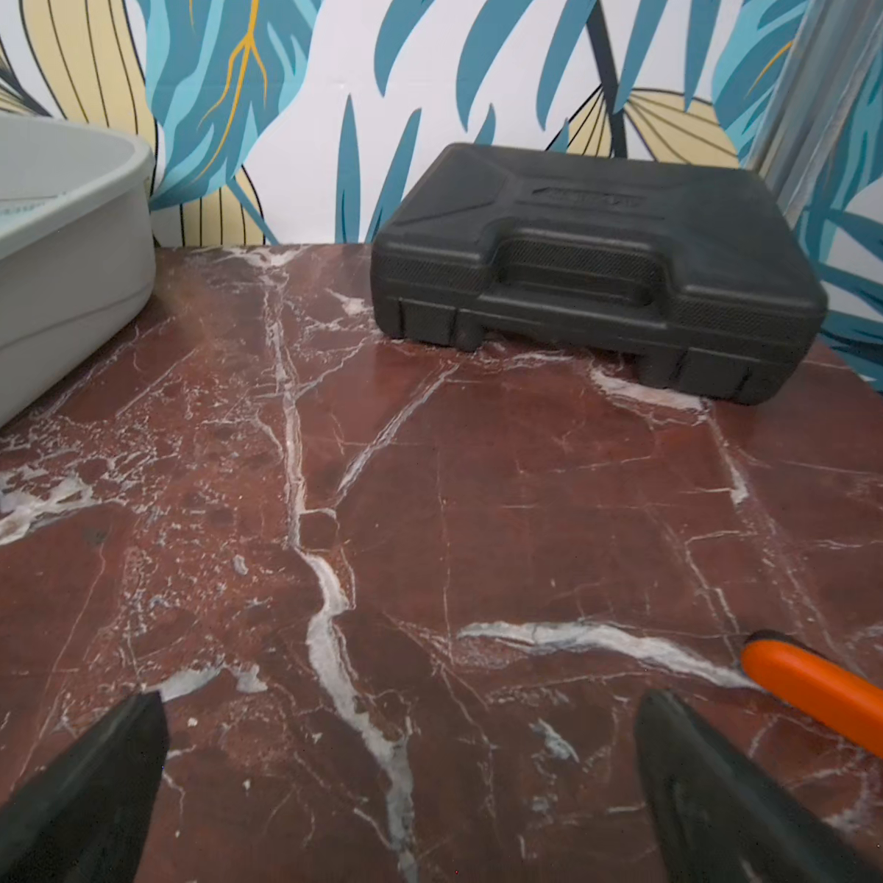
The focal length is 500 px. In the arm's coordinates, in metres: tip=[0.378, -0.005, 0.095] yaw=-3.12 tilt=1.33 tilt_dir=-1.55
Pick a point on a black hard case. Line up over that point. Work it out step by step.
Black hard case: pixel (646, 259)
Spot straight below the gripper: (399, 839)
Offset right in the image ≈ 0.135 m
Offset up in the image ≈ 0.223 m
Image right, in the arm's axes = (cos(yaw), sin(yaw)) = (cos(-3.12), sin(-3.12)) = (-1.000, -0.022)
Image up, in the arm's axes = (-sin(yaw), cos(yaw)) = (0.022, -1.000)
Move = offset right × image right + offset up × image up = 0.135 × (-1.000, -0.022) + 0.223 × (0.022, -1.000) = (-0.130, -0.226) m
Target = tip + move = (0.378, -0.005) + (-0.130, -0.226) = (0.248, -0.231) m
Distance to move = √((-0.130)² + (-0.226)²) = 0.261 m
Already lined up (within 0.02 m)? 0.261 ≥ 0.02, so no
